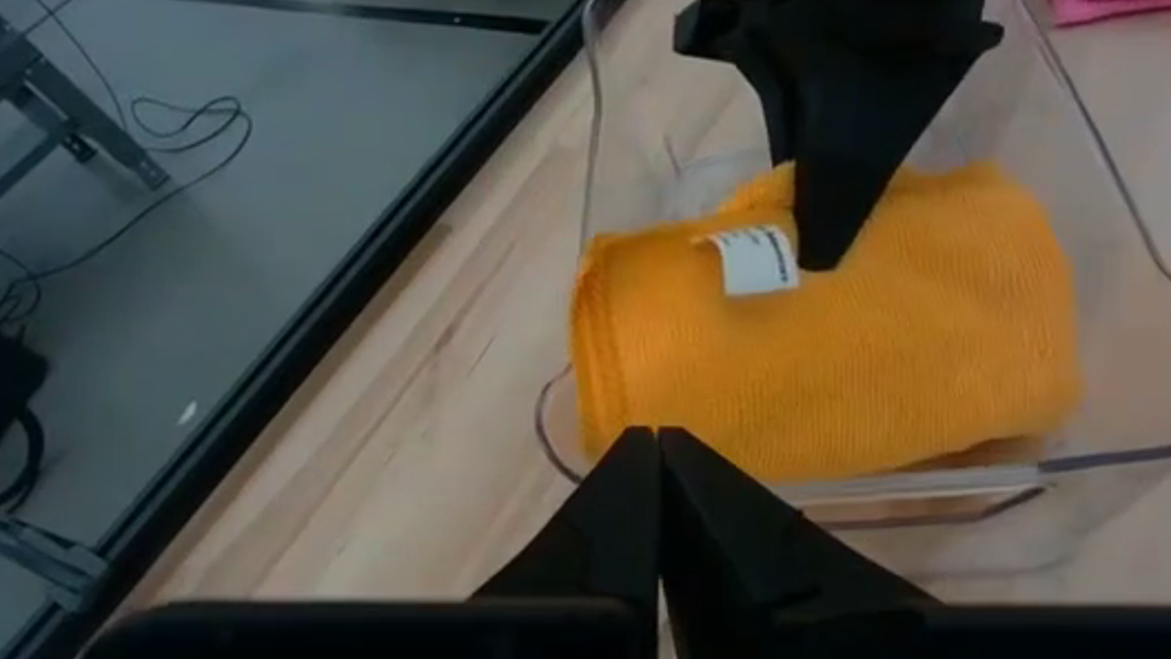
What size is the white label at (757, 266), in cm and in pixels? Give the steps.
Actual size ≈ 2.1 cm
Endpoints: (749, 226), (763, 294)
Size in the image = √((763 - 749)² + (294 - 226)²) = 69 px
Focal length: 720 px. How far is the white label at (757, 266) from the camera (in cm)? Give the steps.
Depth = focal length · actual size / size in the image = 720 · 2.1 / 69 = 21.9 cm
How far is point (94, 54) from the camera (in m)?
3.107
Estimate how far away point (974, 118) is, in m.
0.350
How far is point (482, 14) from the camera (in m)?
2.326
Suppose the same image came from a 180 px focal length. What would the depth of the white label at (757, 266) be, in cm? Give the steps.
Depth = focal length · actual size / size in the image = 180 · 2.1 / 69 = 5.5 cm
